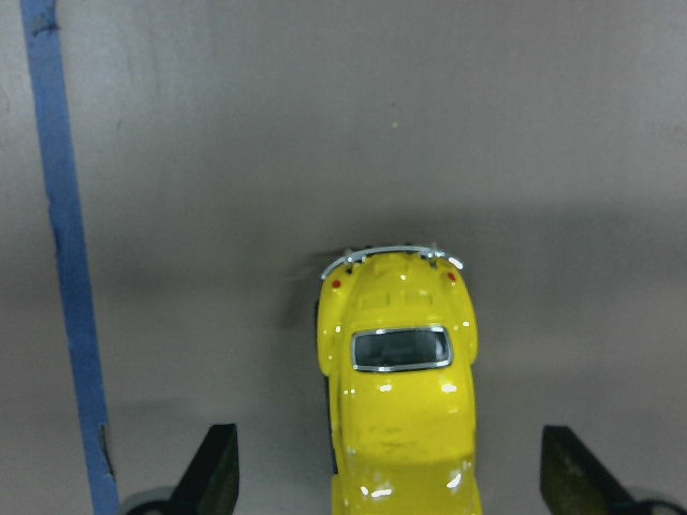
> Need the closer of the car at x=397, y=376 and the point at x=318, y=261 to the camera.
the car at x=397, y=376
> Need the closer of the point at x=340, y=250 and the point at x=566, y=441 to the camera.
the point at x=566, y=441
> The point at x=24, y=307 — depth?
approximately 16.2 cm
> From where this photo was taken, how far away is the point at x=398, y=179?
approximately 15.1 cm
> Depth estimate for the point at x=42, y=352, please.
approximately 16.5 cm
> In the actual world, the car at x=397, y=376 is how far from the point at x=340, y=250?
approximately 4.5 cm
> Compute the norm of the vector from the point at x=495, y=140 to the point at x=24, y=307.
approximately 15.9 cm
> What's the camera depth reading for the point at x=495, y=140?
approximately 14.9 cm
